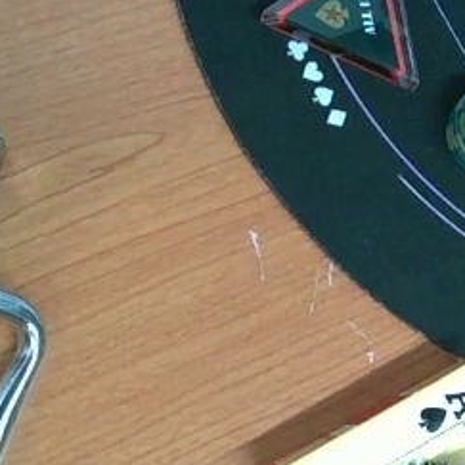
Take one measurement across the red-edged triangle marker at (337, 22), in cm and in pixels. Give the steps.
Physical size ≈ 5.2 cm
Opposite edges: (286, 33), (405, 9)
Size in the image = sqrt((405 - 286)^2 + (33 - 9)^2) = 121 px
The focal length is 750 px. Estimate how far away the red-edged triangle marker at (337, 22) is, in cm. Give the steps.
Distance = focal length * physical size / size in the image = 750 * 5.2 / 121 = 32.2 cm
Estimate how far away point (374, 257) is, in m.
0.303
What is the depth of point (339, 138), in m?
0.306
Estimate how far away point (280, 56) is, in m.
0.305
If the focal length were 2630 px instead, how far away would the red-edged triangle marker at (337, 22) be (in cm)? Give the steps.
Distance = focal length * physical size / size in the image = 2630 * 5.2 / 121 = 113.0 cm
